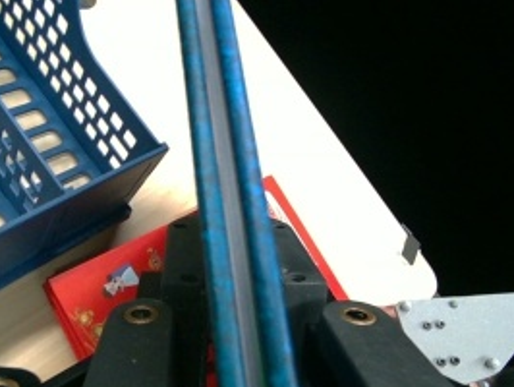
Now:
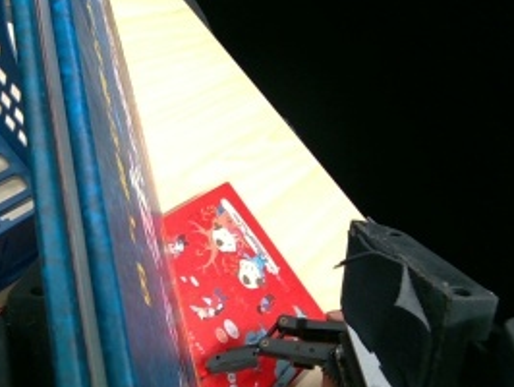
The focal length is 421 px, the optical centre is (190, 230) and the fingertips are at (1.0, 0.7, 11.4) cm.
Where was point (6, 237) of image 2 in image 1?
[67, 205]
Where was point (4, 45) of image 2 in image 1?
[73, 22]
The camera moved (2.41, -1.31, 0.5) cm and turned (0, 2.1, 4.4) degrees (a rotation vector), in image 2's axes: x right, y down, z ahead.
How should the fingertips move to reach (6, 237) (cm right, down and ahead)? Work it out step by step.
In image 1: (67, 205)
Lens distortion: small
Without the rotation = (67, 205) rotated by (0, -2.1, -4.4) degrees = (48, 215)
Disparity in x = 48 - 6 = 42 px
Pixels from centre = 48 - 190 = -142 px
Depth = (focal length × move right - pixels from centre × move ahead) / disparity = (421 × 2.41 - (-142) × 0.5) / 42 = (1014.61 - (-71)) / 42 = 1085.61 / 42 = 25.8 cm
Right of the camera = (x - centre x) × depth / focal length = (6 - 190) × 25.8 / 421 = -11.3 cm
Down from the camera = (y - centre y) × depth / focal length = (237 - 230) × 25.8 / 421 = 0.4 cm
Offset = (right, down, depth) - fingertips = (-11.3, 0.4, 25.8) - (1.0, 0.7, 11.4) = (-12.3, -0.3, 14.4) cm
Between the fingers? no
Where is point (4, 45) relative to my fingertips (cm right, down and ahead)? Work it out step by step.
In image 1: (73, 22)
Lens distortion: small
Without the rotation = (73, 22) rotated by (0, -2.1, -4.4) degrees = (40, 30)
Disparity in x = 40 - 4 = 36 px
Pixels from centre = 40 - 190 = -150 px
Depth = (focal length × move right - pixels from centre × move ahead) / disparity = (421 × 2.41 - (-150) × 0.5) / 36 = (1014.61 - (-75)) / 36 = 1089.61 / 36 = 30.3 cm
Right of the camera = (x - centre x) × depth / focal length = (4 - 190) × 30.3 / 421 = -13.4 cm
Down from the camera = (y - centre y) × depth / focal length = (45 - 230) × 30.3 / 421 = -13.3 cm
Offset = (right, down, depth) - fingertips = (-13.4, -13.3, 30.3) - (1.0, 0.7, 11.4) = (-14.4, -14.0, 18.9) cm
Between the fingers? no
